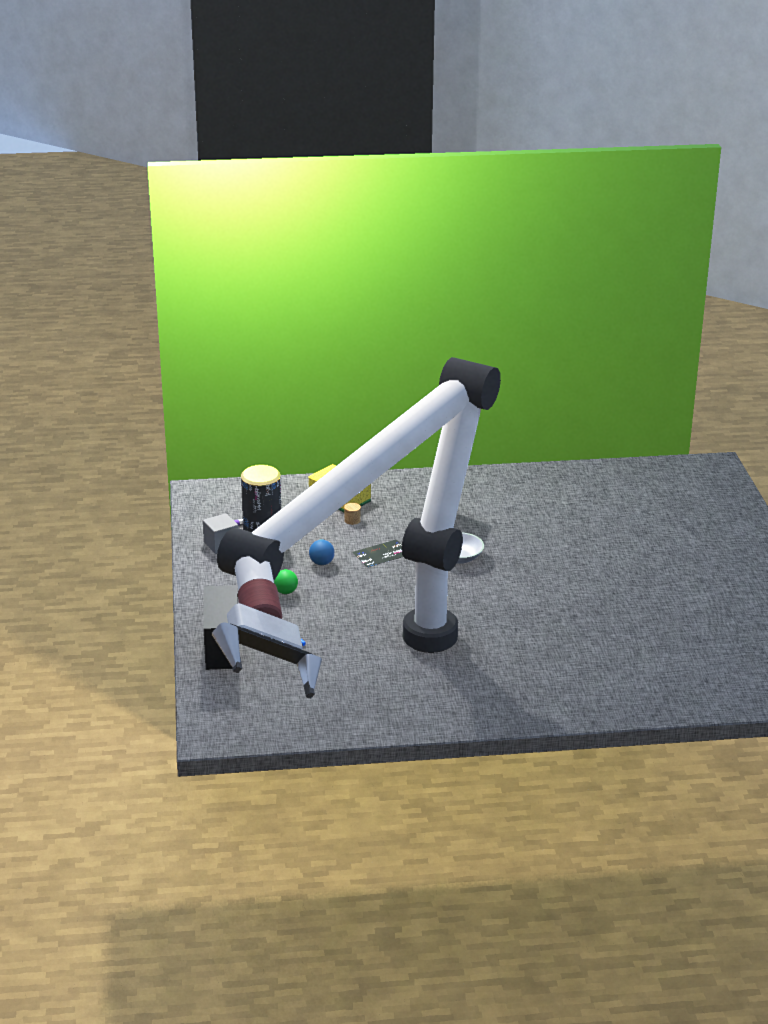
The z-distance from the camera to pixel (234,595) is 2.72 m.
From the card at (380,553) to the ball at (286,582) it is 0.21 m.
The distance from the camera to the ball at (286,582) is 2.83 m.
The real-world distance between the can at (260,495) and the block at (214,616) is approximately 0.33 m.
